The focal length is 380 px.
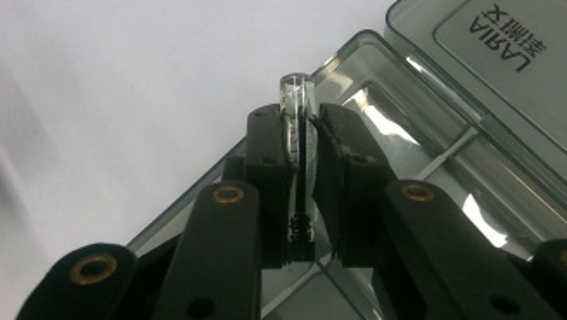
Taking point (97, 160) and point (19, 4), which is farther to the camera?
point (19, 4)

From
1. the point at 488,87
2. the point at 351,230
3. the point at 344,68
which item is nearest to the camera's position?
the point at 351,230

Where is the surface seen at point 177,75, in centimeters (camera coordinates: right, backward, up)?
(-5.5, -19.1, 4.4)

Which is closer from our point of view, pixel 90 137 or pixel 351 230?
pixel 351 230

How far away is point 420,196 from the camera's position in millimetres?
75

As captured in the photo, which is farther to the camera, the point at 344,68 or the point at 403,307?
the point at 344,68

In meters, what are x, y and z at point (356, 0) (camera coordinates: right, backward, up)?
(0.034, -0.173, 0.074)

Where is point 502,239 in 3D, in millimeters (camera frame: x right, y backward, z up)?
(82, -145, -30)

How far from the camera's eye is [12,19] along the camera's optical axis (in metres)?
0.23

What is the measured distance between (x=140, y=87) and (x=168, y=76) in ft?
0.06

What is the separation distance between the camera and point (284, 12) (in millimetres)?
181

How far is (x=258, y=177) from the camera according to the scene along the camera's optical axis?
79 millimetres

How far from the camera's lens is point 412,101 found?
160mm

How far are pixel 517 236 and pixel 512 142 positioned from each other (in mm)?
35

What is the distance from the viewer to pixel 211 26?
0.624 feet

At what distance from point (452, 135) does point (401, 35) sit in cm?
4.5

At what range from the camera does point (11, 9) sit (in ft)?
0.75

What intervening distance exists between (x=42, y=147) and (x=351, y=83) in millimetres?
173

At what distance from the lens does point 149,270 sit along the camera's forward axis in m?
0.07

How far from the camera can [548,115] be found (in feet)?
0.43

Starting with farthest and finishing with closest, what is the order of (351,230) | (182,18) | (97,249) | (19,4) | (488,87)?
1. (19,4)
2. (182,18)
3. (488,87)
4. (351,230)
5. (97,249)

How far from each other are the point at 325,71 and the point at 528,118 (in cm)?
8.0

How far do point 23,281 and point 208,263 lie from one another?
0.20 m
